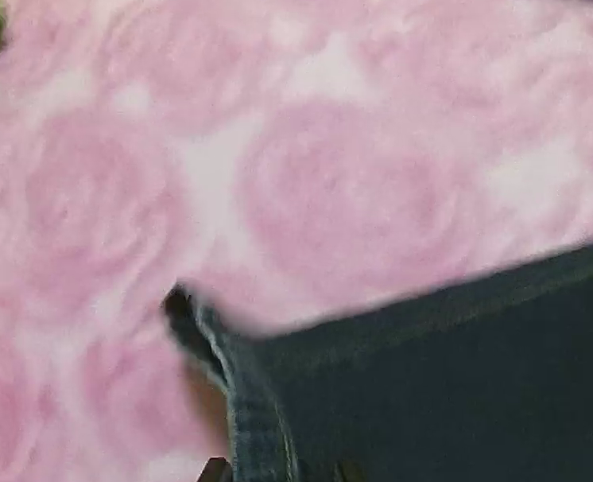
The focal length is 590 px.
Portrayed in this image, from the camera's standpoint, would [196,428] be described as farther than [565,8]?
No

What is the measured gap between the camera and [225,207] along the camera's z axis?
300mm

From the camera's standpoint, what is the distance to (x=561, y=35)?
1.111 ft

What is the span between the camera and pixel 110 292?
285mm

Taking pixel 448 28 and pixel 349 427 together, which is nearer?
pixel 349 427

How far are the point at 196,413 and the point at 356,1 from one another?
0.270 metres

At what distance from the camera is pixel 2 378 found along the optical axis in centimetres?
26.8

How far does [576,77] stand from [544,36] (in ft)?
0.121

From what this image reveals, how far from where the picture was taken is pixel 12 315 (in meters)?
0.284

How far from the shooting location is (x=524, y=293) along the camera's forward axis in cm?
26.0

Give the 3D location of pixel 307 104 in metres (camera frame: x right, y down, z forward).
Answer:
(0.006, -0.077, 0.325)

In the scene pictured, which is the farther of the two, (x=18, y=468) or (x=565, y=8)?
(x=565, y=8)

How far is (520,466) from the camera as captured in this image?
0.716 feet

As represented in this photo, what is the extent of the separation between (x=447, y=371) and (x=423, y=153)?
119 mm

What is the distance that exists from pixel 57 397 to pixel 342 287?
14.7cm

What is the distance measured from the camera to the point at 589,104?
313 mm

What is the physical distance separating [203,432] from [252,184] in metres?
0.128

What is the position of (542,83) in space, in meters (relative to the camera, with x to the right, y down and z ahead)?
(0.143, -0.098, 0.321)

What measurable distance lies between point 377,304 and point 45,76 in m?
0.265

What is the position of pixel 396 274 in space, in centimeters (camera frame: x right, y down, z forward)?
(4.7, 1.5, 27.5)

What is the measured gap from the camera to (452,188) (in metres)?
0.294
